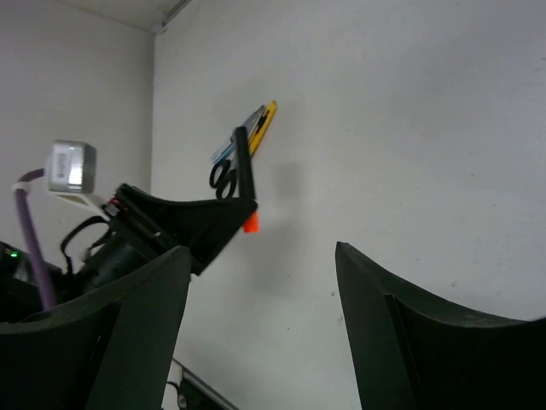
depth to pixel 3,110: 24.8 in
pixel 524,100/pixel 55,310 farther from lens: Pixel 524,100
pixel 448,35 distance to camera: 11.1 in
